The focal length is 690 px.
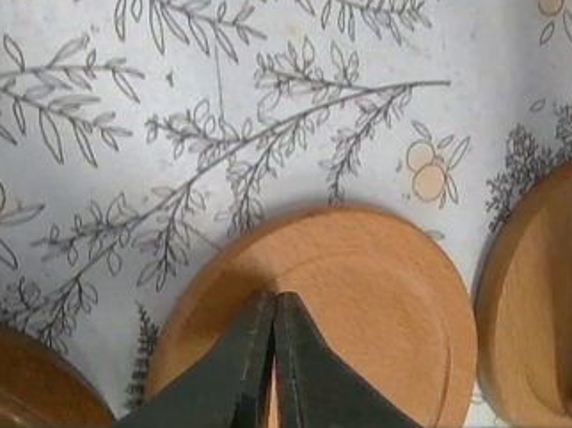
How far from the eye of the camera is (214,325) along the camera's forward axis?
14.6cm

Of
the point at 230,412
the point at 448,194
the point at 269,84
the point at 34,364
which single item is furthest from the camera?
the point at 448,194

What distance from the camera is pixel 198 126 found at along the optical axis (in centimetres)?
14.4

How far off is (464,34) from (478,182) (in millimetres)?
38

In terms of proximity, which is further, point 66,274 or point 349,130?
point 349,130

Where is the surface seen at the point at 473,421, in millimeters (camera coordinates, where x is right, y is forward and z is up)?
(53, 196, -59)

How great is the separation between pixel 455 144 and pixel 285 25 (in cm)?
5.6

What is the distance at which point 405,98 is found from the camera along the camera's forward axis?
16.6 cm

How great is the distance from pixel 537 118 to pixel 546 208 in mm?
25

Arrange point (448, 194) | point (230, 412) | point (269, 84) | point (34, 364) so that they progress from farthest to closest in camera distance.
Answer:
point (448, 194)
point (269, 84)
point (34, 364)
point (230, 412)

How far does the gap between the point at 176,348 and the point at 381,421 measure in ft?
0.239

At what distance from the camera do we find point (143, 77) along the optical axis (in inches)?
5.38

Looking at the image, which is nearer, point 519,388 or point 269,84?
point 269,84

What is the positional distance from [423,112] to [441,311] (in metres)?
0.050

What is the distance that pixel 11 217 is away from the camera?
5.10 inches

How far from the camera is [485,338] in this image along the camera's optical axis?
18.5 centimetres

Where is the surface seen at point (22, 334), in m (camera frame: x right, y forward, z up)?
(-0.050, 0.131, -0.023)

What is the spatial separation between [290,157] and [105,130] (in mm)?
41

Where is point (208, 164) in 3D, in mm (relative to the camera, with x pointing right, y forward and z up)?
(-16, 146, 10)

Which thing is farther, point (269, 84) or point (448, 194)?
point (448, 194)

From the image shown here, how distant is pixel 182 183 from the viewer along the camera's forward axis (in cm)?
14.4

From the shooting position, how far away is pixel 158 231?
144 millimetres

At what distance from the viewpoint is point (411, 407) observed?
17.6cm
